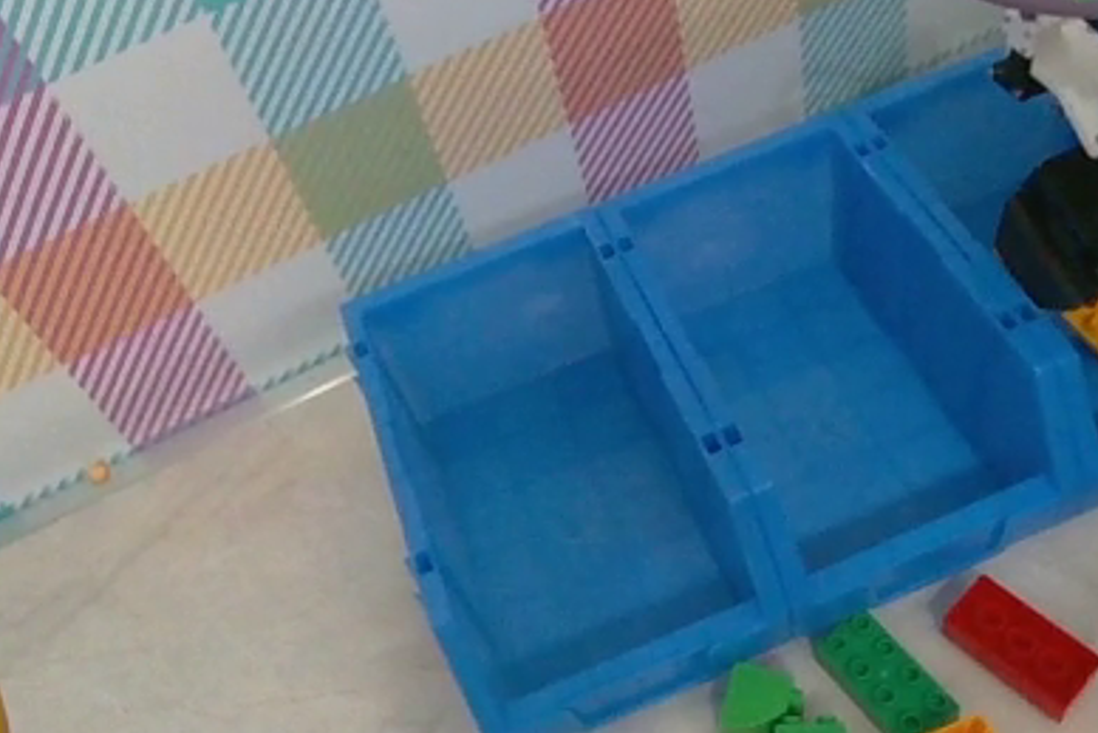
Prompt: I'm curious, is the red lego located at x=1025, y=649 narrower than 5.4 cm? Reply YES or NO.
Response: YES.

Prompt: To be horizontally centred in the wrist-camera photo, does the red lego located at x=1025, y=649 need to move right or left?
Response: Left.

